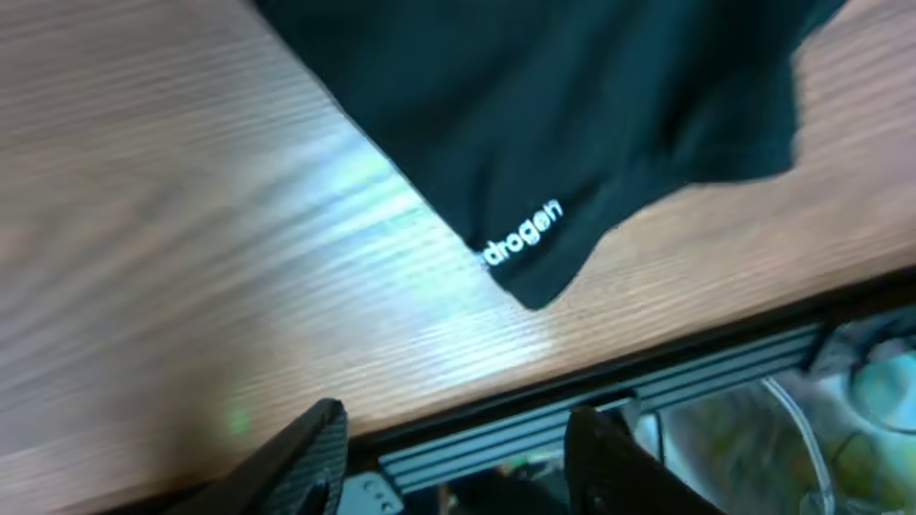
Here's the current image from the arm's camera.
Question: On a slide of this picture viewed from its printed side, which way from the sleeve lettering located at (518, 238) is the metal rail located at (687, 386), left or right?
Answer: right

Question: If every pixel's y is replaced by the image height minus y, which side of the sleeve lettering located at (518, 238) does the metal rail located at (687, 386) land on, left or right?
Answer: right

